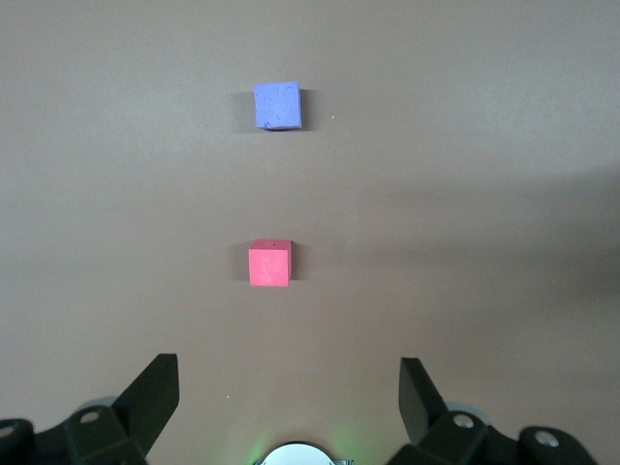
Is the red-pink cube at 269,254 more than 50 mm wide, edge to edge?
Yes

Planning a pinch grasp on the purple-blue cube at 278,99: how wide is it? Report lengths in millimeters.
About 61 mm

